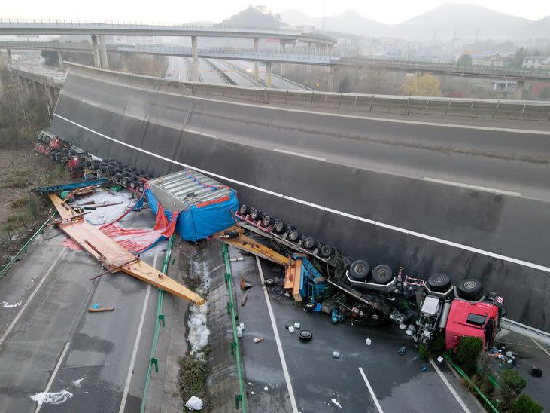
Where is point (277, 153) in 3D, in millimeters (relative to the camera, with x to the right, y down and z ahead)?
(121, -2969, 21376)

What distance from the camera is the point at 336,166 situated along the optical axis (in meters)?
19.0

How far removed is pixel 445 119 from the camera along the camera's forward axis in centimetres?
1796

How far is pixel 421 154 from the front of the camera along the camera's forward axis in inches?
679

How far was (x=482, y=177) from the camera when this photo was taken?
15.4m

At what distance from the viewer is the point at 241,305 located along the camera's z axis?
1479cm

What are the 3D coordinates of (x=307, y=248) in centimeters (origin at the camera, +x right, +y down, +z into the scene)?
(133, 172, 1574)

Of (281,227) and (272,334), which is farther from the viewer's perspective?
(281,227)

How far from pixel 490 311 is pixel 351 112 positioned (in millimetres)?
12848

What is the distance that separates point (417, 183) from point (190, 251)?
1103 cm

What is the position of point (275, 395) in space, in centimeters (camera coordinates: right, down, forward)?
(0, 547, 1108)

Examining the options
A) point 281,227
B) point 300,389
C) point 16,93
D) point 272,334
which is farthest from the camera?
point 16,93

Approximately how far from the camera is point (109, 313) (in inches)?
560

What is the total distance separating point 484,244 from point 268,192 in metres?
10.3

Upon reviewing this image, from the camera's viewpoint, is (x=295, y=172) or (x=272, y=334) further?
(x=295, y=172)

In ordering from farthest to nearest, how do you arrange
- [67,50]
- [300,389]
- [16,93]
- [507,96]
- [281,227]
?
[67,50] → [507,96] → [16,93] → [281,227] → [300,389]

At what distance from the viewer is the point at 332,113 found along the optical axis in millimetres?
21408

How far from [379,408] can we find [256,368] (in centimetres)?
379

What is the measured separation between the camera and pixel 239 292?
51.2 feet

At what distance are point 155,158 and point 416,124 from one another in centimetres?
1817

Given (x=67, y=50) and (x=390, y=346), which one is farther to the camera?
(x=67, y=50)

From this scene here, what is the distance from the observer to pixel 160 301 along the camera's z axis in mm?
14181

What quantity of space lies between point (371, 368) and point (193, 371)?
5578 millimetres
